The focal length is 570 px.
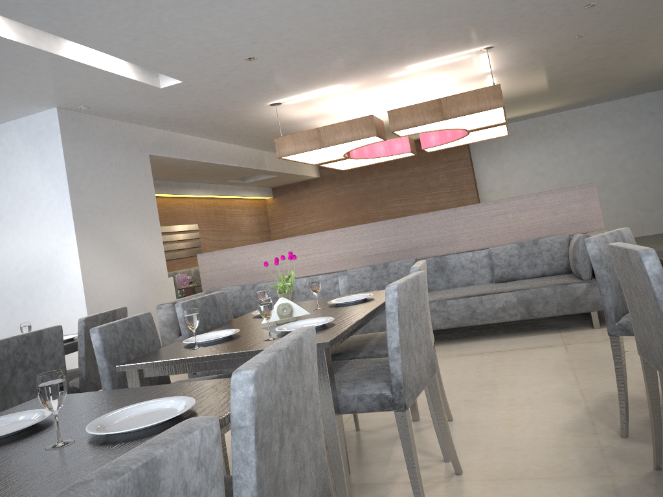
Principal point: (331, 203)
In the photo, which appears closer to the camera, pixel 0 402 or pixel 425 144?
pixel 0 402

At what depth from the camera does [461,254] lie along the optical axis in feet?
15.9

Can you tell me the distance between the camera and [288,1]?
3.73m

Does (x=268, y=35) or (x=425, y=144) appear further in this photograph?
(x=425, y=144)

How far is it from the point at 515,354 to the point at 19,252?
4.34 metres

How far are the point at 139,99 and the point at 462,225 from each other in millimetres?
3148

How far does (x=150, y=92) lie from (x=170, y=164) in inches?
81.9

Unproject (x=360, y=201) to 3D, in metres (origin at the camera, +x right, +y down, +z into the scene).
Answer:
(0.57, -0.04, 11.36)

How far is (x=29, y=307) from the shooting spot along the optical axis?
5.18m

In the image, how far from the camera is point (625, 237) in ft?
7.87

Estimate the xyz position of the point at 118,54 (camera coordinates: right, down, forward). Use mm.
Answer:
(-1537, -1073, 4125)

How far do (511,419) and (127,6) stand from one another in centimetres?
306

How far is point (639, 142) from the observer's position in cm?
1025

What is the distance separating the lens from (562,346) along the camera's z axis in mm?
3649

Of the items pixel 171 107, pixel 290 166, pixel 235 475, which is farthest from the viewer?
pixel 290 166

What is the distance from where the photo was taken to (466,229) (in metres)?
4.98

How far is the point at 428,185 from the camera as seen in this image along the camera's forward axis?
10.9 meters

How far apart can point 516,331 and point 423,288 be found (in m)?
2.59

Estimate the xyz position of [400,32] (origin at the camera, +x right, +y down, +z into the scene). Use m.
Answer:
(0.57, -1.41, 4.71)

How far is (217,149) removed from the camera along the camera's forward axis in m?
7.74

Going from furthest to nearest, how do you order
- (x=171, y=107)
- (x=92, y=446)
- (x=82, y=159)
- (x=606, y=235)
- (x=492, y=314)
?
(x=171, y=107) > (x=82, y=159) > (x=492, y=314) > (x=606, y=235) > (x=92, y=446)

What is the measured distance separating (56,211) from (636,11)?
559cm

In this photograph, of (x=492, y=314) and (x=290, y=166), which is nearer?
(x=492, y=314)
